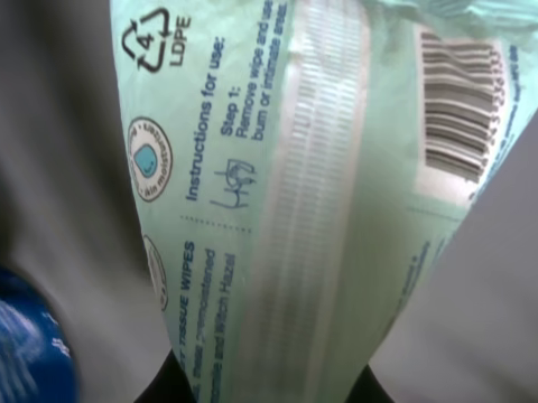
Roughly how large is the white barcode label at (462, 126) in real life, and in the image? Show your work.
True size ≈ 3.8 cm
Endpoints: (462, 39), (462, 205)
Size in pixels = 205 − 39 = 166 px
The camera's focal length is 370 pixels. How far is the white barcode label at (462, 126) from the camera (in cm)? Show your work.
Distance = focal length × true size ÷ size in pixels = 370 × 3.8 ÷ 166 = 8.5 cm
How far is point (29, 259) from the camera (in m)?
0.119
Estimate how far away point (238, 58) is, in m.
0.077
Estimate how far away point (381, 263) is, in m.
0.078
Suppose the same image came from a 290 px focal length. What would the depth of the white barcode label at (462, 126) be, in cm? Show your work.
Distance = focal length × true size ÷ size in pixels = 290 × 3.8 ÷ 166 = 6.6 cm
